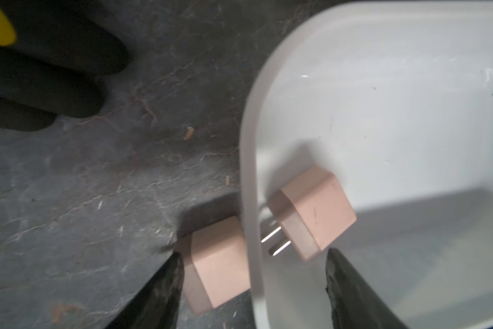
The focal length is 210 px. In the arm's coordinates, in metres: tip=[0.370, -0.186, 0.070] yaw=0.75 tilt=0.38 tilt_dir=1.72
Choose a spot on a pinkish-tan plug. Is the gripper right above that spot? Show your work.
Pinkish-tan plug: pixel (212, 250)
Going straight down, the gripper lands at: (251, 269)
Error right in the picture ≈ -0.015 m
Error up in the picture ≈ -0.008 m (as if seen from straight overhead; perspective puts the point's pixel above the landing spot)
Picture right, in the arm's axes = (cos(yaw), sin(yaw)) = (cos(0.75), sin(0.75)) = (0.732, 0.682)
Picture up, in the arm's axes = (-sin(yaw), cos(yaw)) = (-0.682, 0.732)
Move = error right × picture right + error up × picture up = -0.015 × (0.732, 0.682) + (-0.008) × (-0.682, 0.732) = (-0.006, -0.016) m
New position = tip + move = (0.370, -0.186) + (-0.006, -0.016) = (0.364, -0.202) m
Length of the move = √((-0.006)² + (-0.016)²) = 0.017 m
Lined up (within 0.02 m)? 0.017 < 0.02, so yes
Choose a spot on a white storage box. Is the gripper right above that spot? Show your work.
White storage box: pixel (400, 94)
Going straight down, the gripper lands at: (251, 269)
Error right in the picture ≈ 0.121 m
Error up in the picture ≈ 0.079 m
Picture right, in the arm's axes = (cos(yaw), sin(yaw)) = (cos(0.75), sin(0.75)) = (0.732, 0.682)
Picture up, in the arm's axes = (-sin(yaw), cos(yaw)) = (-0.682, 0.732)
Move = error right × picture right + error up × picture up = 0.121 × (0.732, 0.682) + 0.079 × (-0.682, 0.732) = (0.035, 0.140) m
New position = tip + move = (0.370, -0.186) + (0.035, 0.140) = (0.405, -0.046) m
Length of the move = √(0.035² + 0.140²) = 0.144 m
Lined up (within 0.02 m)? 0.144 ≥ 0.02, so no
